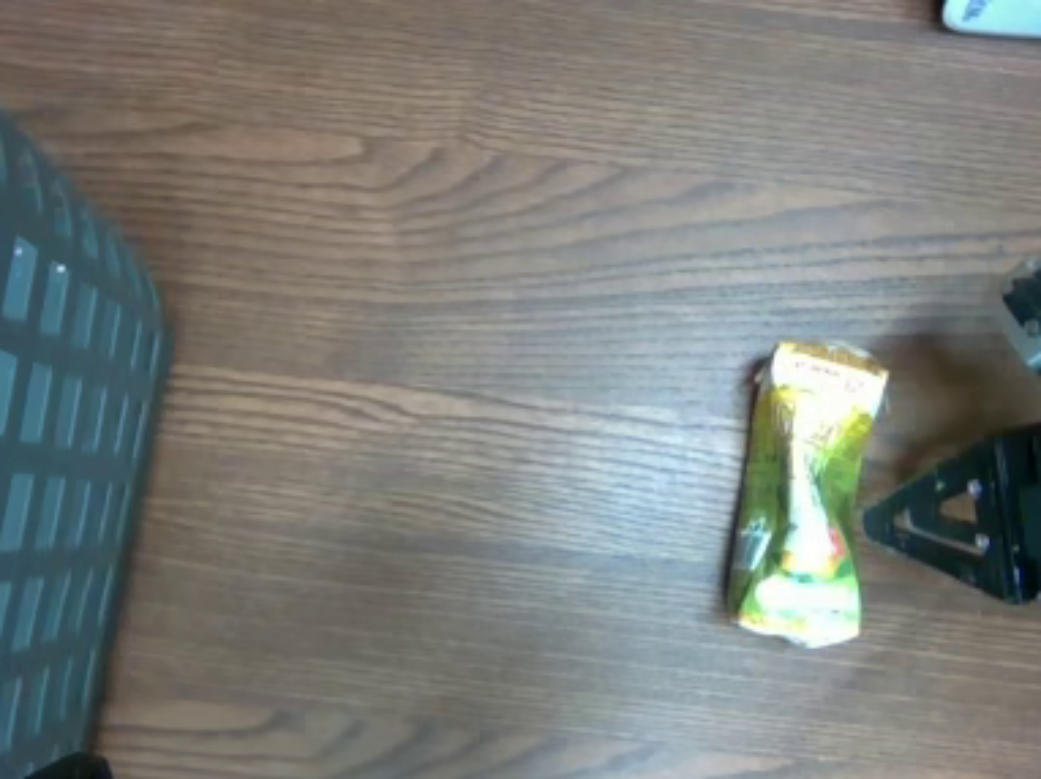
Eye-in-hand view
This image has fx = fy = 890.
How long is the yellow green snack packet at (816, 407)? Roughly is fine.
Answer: I'd say 13 cm.
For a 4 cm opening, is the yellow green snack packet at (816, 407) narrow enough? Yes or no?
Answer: no
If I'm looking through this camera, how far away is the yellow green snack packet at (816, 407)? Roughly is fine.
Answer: It's 40 cm away.
